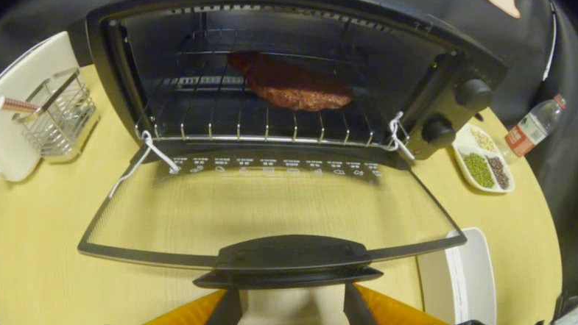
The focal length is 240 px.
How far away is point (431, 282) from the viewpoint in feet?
0.542

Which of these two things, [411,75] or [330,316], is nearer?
[330,316]

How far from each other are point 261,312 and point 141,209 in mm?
152

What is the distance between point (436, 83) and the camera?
0.567 feet

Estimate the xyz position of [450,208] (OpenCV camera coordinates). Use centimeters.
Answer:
(20.9, 6.2, 24.6)

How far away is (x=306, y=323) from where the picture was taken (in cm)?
15.0

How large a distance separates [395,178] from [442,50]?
0.558ft

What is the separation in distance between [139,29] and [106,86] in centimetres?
6.2

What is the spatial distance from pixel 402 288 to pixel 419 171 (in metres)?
0.171

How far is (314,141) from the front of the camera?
0.223m

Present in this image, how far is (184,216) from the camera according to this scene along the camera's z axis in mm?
194

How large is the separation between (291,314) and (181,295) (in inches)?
3.68

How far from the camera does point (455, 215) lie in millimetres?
240

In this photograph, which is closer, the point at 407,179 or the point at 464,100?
the point at 464,100

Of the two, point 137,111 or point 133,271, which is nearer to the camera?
point 133,271

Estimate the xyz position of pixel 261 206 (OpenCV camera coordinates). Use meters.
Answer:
(-0.026, 0.046, 0.211)

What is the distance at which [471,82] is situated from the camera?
0.150m

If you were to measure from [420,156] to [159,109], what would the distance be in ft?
0.984

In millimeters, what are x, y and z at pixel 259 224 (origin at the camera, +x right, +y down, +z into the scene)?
(-26, 62, 200)

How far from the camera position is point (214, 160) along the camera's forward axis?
0.731 ft

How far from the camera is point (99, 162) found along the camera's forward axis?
21.6 centimetres
